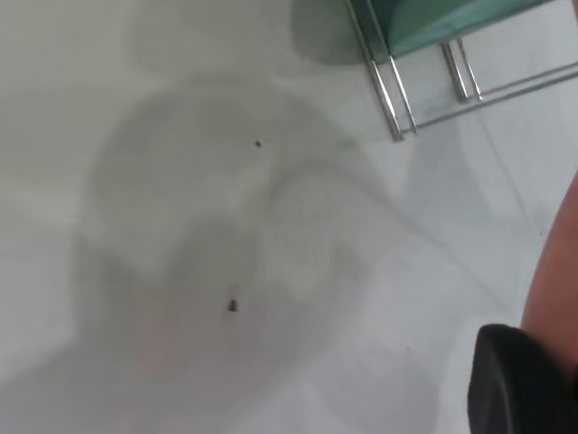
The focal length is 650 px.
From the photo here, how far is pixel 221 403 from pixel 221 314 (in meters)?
0.03

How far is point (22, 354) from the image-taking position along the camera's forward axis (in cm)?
17.0

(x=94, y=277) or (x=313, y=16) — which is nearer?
(x=94, y=277)

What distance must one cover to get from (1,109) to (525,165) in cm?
34.4

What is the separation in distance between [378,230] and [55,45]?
16.3 centimetres

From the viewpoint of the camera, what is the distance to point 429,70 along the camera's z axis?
360 mm

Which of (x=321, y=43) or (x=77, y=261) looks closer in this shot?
(x=77, y=261)

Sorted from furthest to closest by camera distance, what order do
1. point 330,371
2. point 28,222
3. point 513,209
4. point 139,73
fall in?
point 513,209, point 330,371, point 139,73, point 28,222

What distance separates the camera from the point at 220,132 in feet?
0.77

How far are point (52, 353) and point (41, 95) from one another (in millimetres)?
72

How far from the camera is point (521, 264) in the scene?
402mm

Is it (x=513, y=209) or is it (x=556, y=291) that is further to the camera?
(x=513, y=209)

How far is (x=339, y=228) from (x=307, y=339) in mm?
52

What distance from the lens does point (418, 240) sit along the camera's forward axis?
32.0cm

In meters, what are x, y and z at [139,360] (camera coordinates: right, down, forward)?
(-0.045, 0.043, 0.196)

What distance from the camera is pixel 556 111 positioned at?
1.574 feet

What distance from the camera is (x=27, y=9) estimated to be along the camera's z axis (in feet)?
0.61

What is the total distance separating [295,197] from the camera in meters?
0.26

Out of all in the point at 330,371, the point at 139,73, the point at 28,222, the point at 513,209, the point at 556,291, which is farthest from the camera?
the point at 513,209

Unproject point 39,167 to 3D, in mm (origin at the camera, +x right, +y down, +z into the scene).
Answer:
(-69, -14, 181)

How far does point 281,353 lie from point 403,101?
15.2cm

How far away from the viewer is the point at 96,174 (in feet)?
0.64

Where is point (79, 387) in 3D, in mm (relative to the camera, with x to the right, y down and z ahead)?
(-58, 47, 180)
